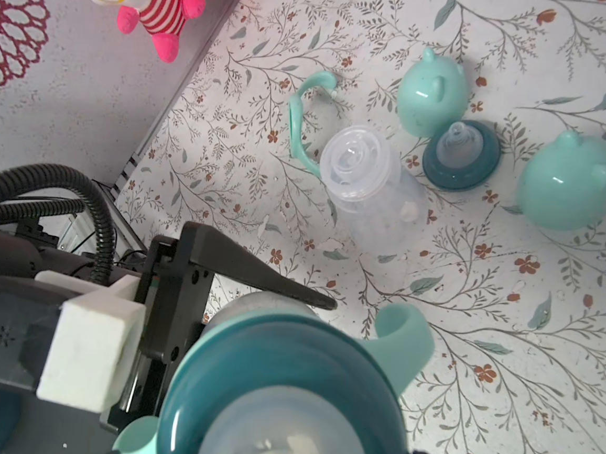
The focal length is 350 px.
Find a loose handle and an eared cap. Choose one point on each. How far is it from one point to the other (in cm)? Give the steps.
Loose handle: at (296, 120), depth ≈ 39.9 cm
Eared cap: at (430, 97), depth ≈ 34.0 cm
Gap in the image plane ≈ 12.5 cm
Depth gap = 39.9 - 34.0 = 5.9 cm
Straight-line distance = √(gap in the image plane² + depth gap²) = √(12.5² + 5.9²) = 13.8 cm
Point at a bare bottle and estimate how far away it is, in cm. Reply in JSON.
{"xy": [365, 178], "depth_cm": 25.4}
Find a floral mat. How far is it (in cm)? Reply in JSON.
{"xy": [583, 346], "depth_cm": 27.8}
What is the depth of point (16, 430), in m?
0.65
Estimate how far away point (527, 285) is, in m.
0.30
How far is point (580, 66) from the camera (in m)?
0.32
